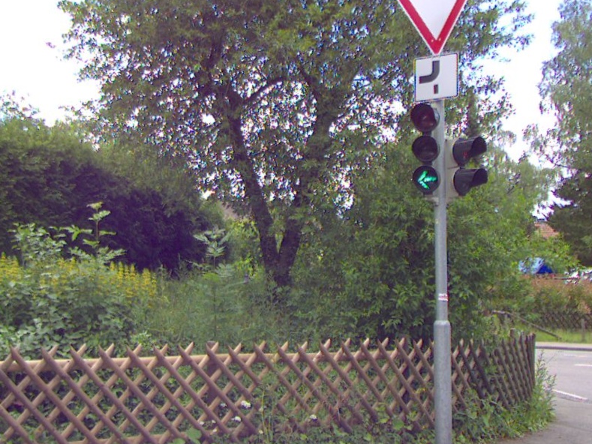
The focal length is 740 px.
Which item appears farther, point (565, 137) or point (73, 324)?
point (565, 137)

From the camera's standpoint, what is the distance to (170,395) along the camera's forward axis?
6.25m

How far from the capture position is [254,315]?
25.7ft

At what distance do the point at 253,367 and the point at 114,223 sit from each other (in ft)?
19.2

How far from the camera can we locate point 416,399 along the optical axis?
7690 mm

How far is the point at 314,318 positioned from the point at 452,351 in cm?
159

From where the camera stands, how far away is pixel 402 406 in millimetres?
7407

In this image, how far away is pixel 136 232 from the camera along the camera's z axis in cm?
1243

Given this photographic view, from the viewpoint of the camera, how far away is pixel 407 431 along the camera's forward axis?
7393 millimetres

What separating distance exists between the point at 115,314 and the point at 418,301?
355cm

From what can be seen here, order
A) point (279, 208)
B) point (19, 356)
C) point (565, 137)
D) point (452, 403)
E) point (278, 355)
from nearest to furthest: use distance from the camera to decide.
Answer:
point (19, 356)
point (278, 355)
point (452, 403)
point (279, 208)
point (565, 137)

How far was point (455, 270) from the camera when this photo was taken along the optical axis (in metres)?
8.54

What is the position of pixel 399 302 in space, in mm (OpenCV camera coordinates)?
(1095, 851, 8246)

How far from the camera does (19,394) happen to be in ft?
16.4

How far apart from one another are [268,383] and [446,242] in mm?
3005

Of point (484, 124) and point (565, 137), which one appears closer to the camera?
point (484, 124)

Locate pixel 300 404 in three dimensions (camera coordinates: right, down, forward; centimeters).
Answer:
(4, 160, 670)

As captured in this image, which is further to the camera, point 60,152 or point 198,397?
point 60,152

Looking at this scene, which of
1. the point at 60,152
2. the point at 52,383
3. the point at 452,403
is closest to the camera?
the point at 52,383

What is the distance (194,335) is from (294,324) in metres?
2.25

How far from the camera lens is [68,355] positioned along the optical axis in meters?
5.33

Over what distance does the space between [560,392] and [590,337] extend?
16.6 meters

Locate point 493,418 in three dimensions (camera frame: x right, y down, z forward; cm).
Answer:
(216, 210, 847)
